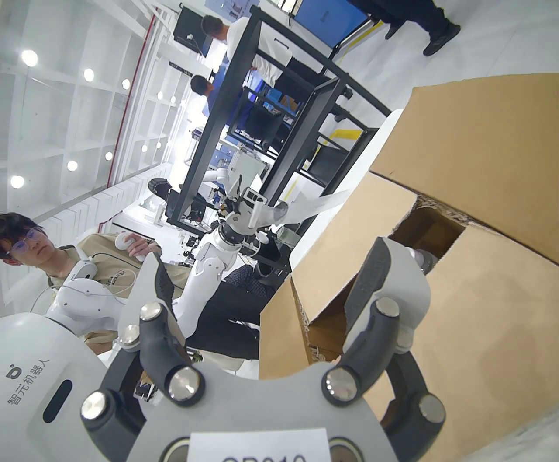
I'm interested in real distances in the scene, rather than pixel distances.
The distance separating point (442, 118) and point (445, 43) is roughly 1556 mm.
The distance separating point (323, 268) and point (91, 288) is roughly 570 mm.
The distance separating point (337, 26) and point (349, 36) is roughly 200 mm.
